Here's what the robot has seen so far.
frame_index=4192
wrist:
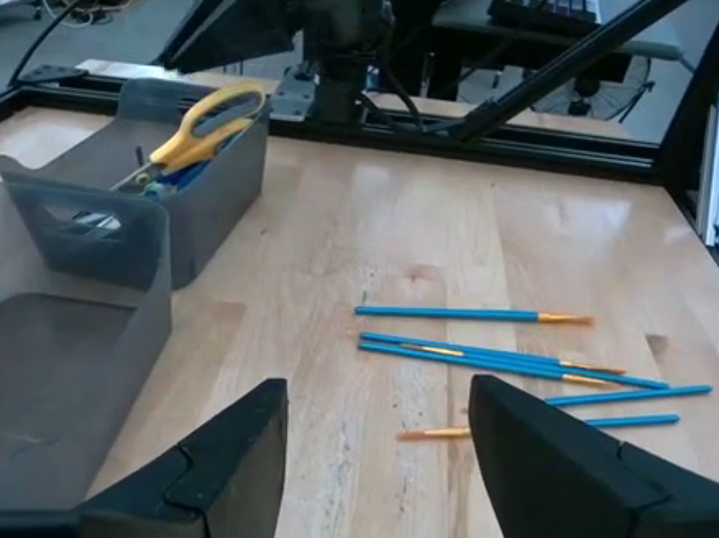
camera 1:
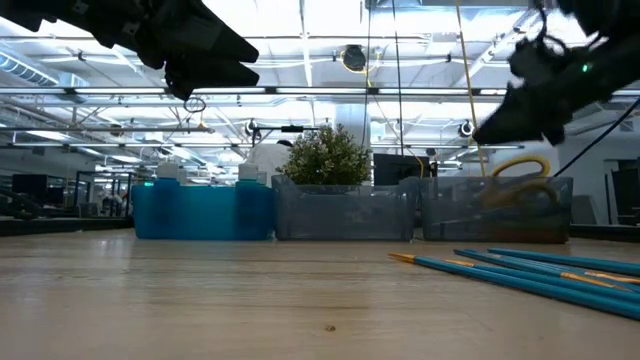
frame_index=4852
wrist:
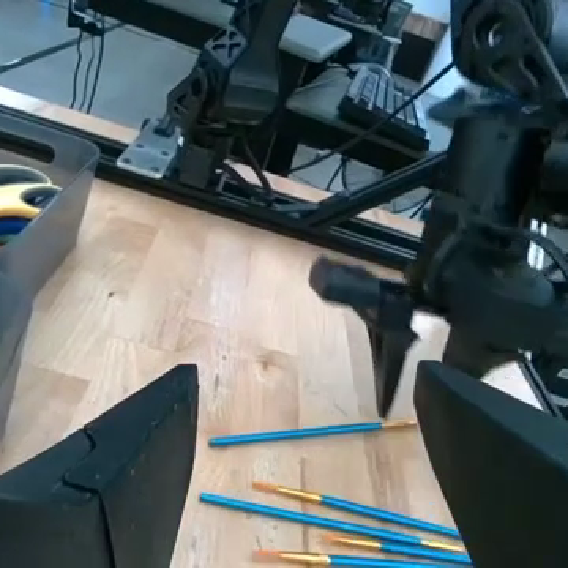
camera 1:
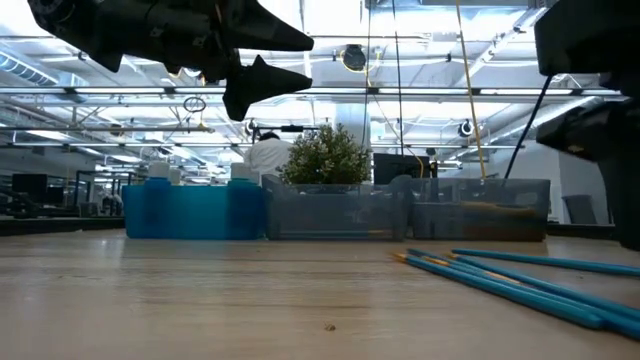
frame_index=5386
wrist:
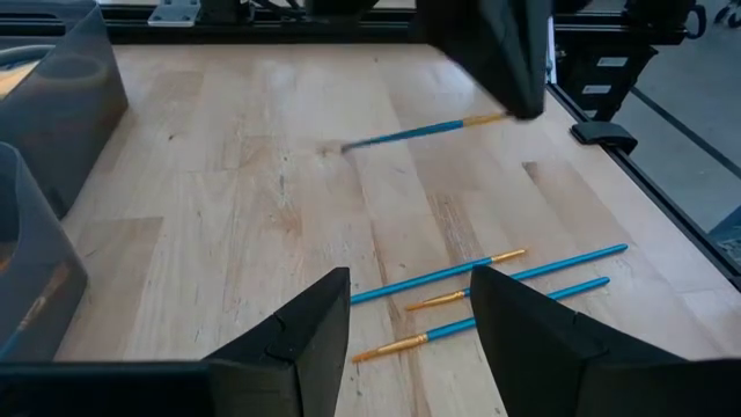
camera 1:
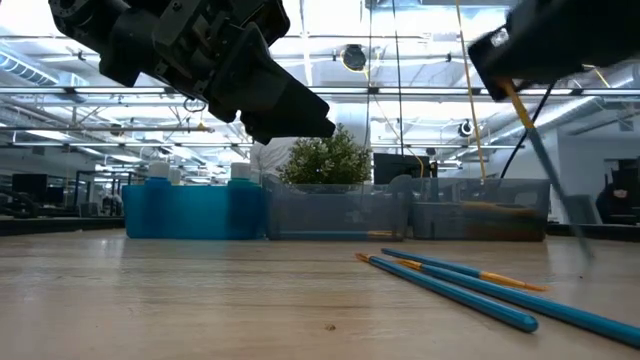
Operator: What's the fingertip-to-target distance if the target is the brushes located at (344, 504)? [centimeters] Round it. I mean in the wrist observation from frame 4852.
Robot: 22
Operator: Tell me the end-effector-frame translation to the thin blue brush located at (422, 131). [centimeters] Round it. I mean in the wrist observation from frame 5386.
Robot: 3 to the right, 1 up and 26 forward
